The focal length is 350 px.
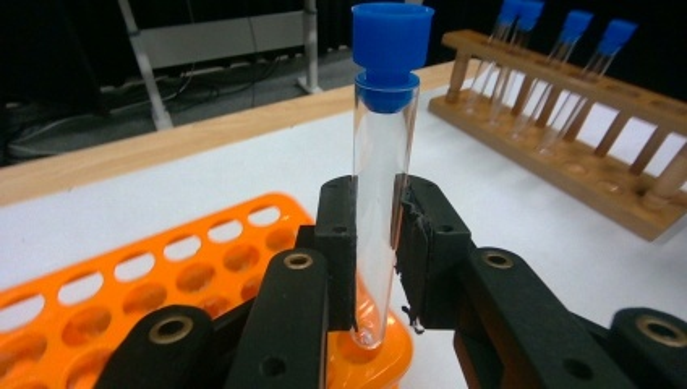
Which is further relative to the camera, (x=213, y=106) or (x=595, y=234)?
(x=213, y=106)

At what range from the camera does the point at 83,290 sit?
0.544 ft

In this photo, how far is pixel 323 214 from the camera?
0.081m

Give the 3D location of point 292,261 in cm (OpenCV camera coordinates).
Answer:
(-1.0, 1.4, 7.1)

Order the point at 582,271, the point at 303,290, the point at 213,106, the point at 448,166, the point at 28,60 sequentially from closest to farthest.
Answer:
the point at 303,290 → the point at 582,271 → the point at 448,166 → the point at 28,60 → the point at 213,106

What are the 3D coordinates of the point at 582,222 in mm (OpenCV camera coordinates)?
(188, 22, 272)

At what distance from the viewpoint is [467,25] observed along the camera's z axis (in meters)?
1.229

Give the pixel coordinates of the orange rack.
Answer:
(162, 274)

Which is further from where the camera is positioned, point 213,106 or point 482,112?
point 213,106

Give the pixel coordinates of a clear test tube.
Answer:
(381, 187)

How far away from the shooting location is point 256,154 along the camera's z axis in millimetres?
326

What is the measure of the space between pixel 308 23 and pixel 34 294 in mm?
1684

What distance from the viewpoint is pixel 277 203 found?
20.3 centimetres

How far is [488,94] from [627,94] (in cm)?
20.3

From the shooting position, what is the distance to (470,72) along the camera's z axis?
55.5 cm

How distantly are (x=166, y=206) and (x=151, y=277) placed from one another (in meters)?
0.120

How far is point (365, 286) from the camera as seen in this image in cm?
9.5

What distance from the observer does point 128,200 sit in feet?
0.891

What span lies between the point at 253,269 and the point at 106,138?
5.375ft
